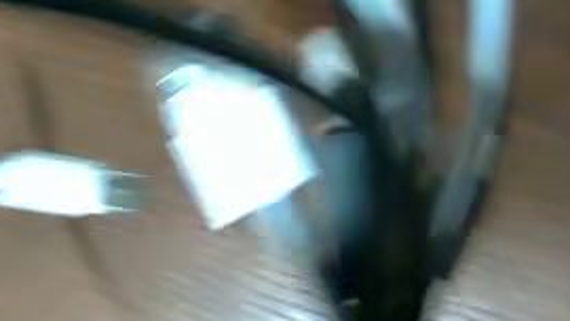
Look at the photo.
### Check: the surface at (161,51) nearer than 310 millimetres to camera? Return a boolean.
true

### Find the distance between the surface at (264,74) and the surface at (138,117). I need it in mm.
46

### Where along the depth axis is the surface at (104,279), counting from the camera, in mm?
223

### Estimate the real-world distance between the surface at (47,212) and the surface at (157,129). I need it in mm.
51

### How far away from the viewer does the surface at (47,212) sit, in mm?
232

